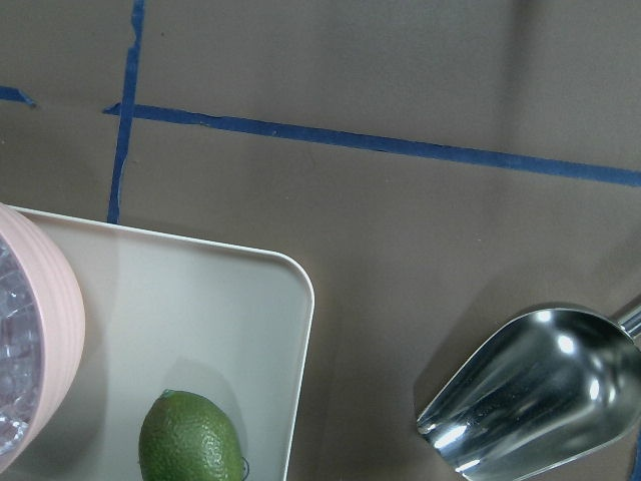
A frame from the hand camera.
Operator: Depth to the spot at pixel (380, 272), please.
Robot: Around 33.4 cm.
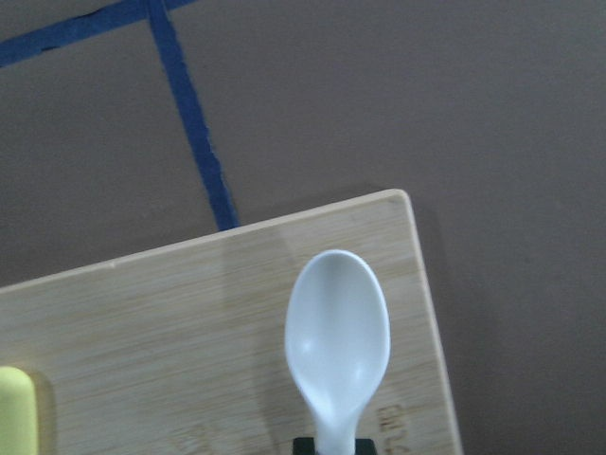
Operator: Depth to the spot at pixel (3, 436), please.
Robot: Around 16.8 cm.
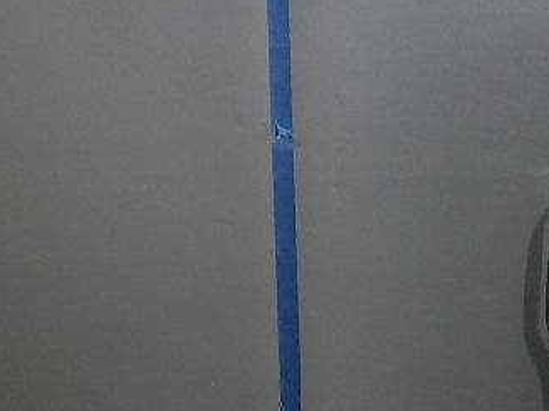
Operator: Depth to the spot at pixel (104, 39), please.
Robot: Around 34.8 cm.
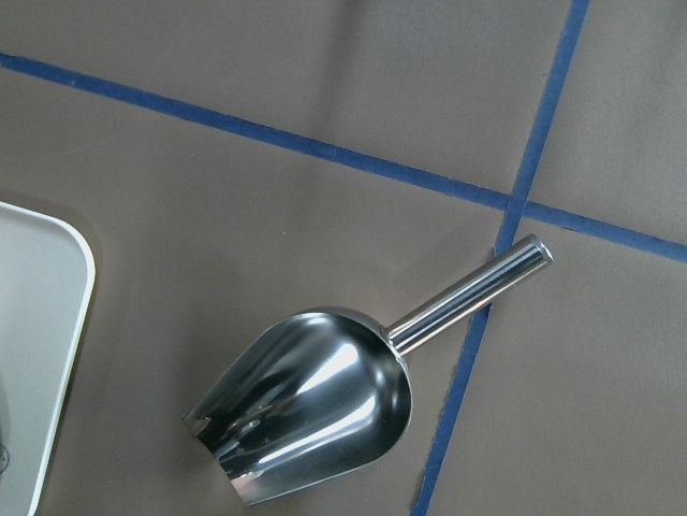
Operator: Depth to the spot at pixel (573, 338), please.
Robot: Around 31.0 cm.
